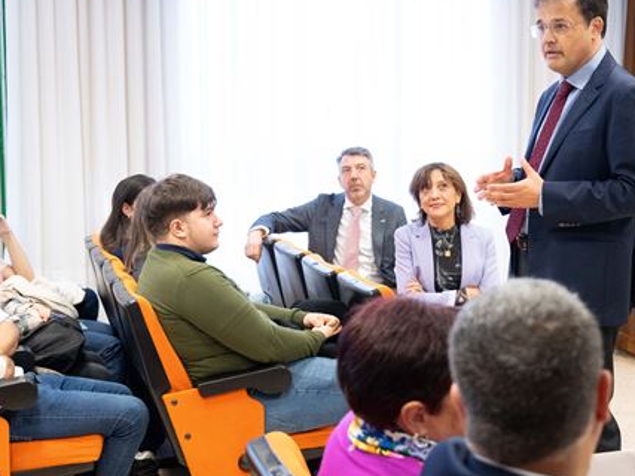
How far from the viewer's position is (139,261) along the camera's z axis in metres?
2.94

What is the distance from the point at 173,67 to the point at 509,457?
3.90m

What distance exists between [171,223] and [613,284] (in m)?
1.28

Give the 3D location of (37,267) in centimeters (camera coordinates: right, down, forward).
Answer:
(-148, 15, 428)

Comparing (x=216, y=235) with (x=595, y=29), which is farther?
(x=216, y=235)

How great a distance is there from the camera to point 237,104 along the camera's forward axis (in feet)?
15.2

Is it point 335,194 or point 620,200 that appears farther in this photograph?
point 335,194

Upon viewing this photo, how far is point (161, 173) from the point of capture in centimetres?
453

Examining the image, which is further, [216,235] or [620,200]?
[216,235]

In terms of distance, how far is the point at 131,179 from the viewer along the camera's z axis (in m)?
3.51

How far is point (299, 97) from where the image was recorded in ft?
15.6

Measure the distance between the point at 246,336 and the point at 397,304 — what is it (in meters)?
1.06

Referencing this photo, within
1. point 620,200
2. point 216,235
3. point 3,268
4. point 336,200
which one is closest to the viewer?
point 620,200

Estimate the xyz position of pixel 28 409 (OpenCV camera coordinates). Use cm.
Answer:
(-79, 47, 221)

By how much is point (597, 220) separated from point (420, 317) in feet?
3.23

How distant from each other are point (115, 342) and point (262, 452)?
2.02 metres

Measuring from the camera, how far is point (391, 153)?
4936mm

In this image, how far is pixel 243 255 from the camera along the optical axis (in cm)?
469

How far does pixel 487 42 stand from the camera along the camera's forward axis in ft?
16.5

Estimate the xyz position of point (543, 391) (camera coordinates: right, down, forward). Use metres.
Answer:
(0.24, 0.16, 0.88)

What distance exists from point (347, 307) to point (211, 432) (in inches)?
30.1

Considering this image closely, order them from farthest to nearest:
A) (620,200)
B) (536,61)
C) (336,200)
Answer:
(536,61) → (336,200) → (620,200)

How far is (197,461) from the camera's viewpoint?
2323 millimetres
